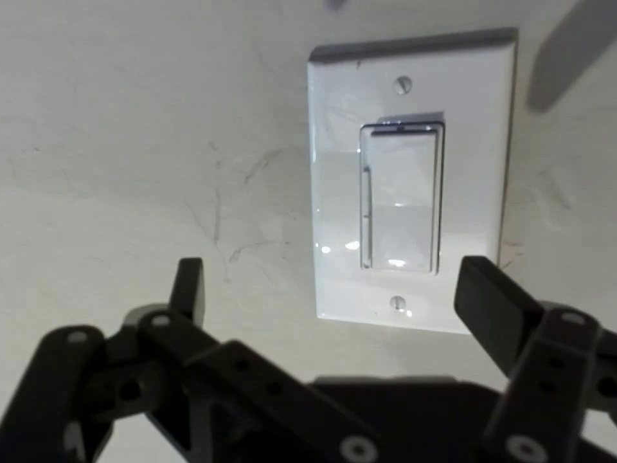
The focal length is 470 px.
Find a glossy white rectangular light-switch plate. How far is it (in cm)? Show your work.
Pixel: (409, 97)
Endpoints: (412, 39), (412, 327)
Size in the image = 327 − 39 = 288 px
Real size ≈ 12.6 cm
Distance = focal length × real size / size in the image = 470 × 12.6 / 288 = 20.6 cm
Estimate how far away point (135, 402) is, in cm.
11.6
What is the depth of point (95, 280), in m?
0.287
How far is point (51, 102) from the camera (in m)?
0.259
